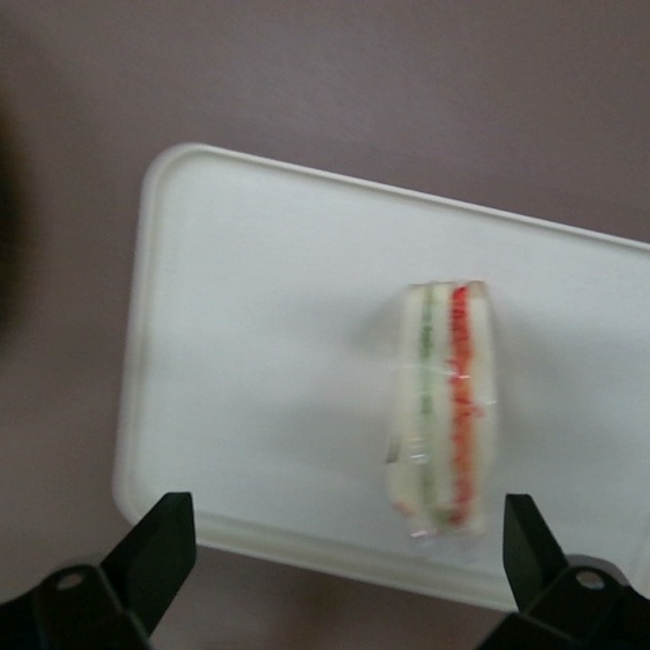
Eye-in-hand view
The remaining forward travel before the fingers are even with the sandwich at pixel (443, 406) is 12.3 cm.
The planar move that aligns the end effector with the tray at pixel (255, 352) is 7.7 cm to the left and 0.8 cm up.
The approach-axis offset between the TCP and the tray at pixel (255, 352) is 18.5 cm.
To be in line with the sandwich at pixel (443, 406), the fingertips should slide 4.1 cm to the right.
